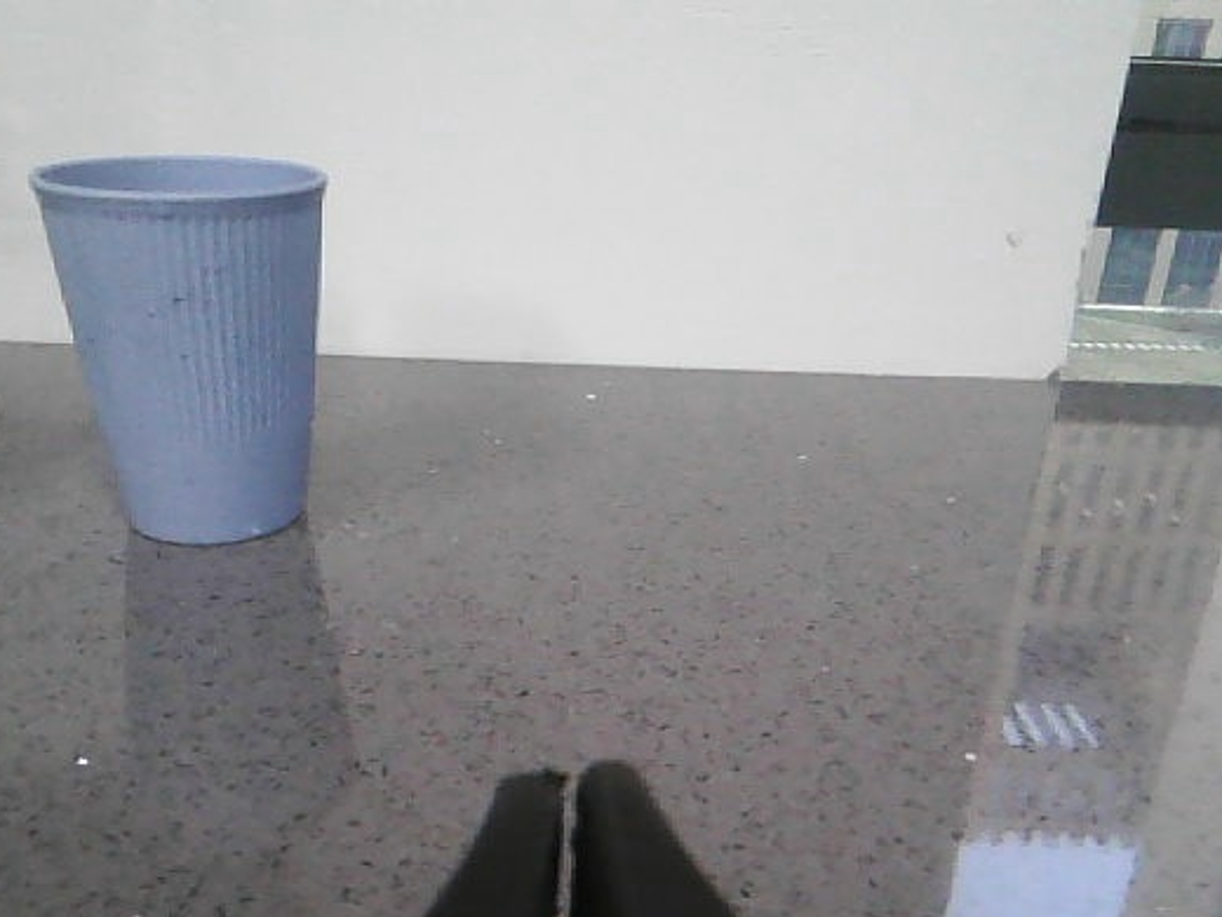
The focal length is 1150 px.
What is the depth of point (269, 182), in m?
0.37
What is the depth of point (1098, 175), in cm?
53.1
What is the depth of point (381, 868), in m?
0.23
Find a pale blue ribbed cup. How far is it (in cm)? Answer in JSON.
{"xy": [184, 342], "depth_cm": 32.6}
